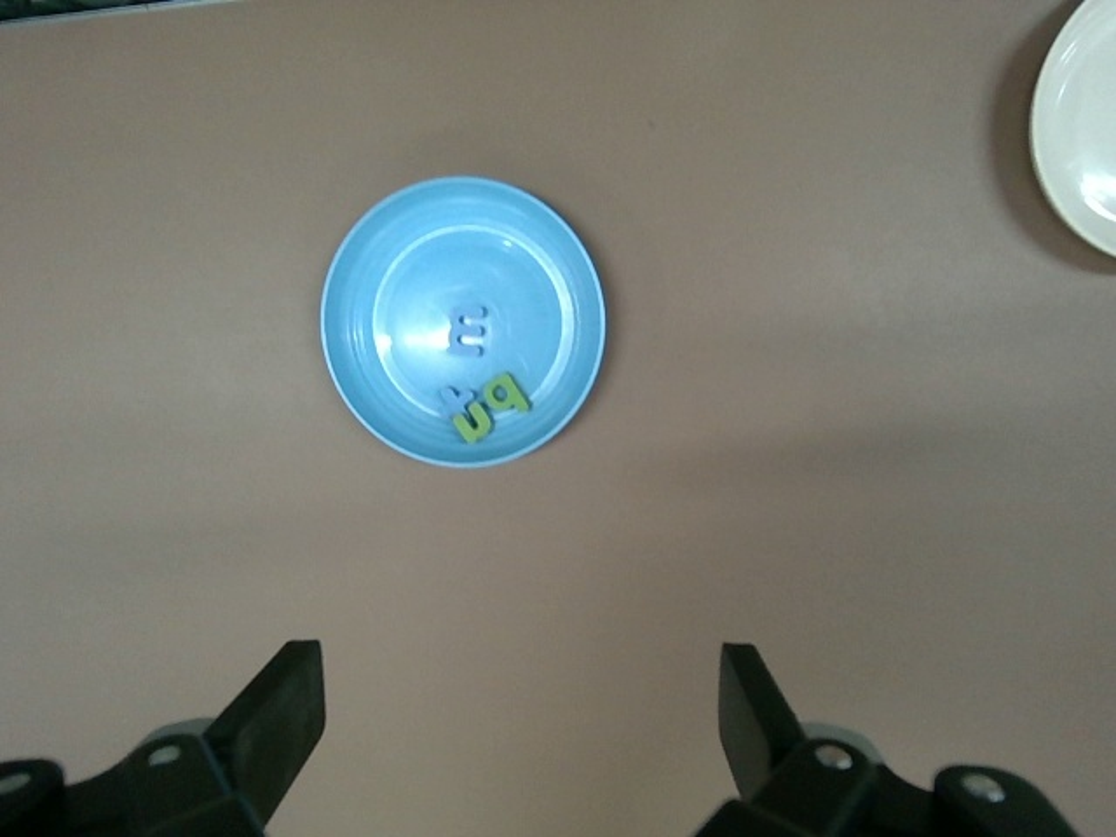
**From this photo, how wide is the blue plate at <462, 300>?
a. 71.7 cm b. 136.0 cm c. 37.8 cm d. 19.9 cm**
d. 19.9 cm

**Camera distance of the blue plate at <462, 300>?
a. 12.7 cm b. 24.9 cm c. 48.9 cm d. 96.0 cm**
c. 48.9 cm

